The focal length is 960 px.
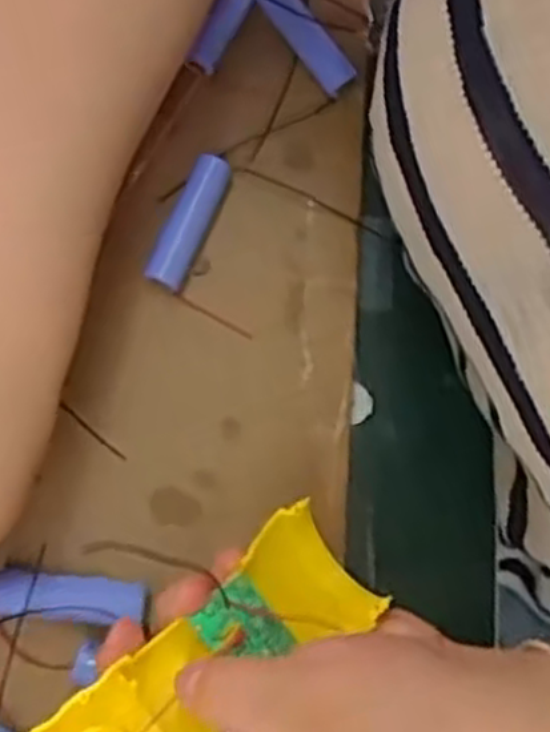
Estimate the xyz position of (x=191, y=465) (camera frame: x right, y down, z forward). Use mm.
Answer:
(-38, 43, 445)

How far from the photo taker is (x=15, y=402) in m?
0.367

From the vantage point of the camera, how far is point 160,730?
1.098ft

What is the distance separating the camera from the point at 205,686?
32.2cm

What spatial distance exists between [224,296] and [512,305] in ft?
0.626

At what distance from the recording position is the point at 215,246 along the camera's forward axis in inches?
17.96

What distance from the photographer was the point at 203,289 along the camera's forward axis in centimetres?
45.4

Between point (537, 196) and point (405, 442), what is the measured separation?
0.689 feet

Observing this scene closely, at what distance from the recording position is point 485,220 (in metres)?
0.285

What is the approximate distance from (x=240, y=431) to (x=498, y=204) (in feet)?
0.668

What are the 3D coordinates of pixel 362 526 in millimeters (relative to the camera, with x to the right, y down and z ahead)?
(41, 72, 450)

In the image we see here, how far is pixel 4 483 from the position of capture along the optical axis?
36.9 cm

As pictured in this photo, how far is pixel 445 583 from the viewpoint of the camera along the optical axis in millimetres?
456

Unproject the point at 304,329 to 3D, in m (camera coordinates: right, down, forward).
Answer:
(0.014, -0.019, 0.457)

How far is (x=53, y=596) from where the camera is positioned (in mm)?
420
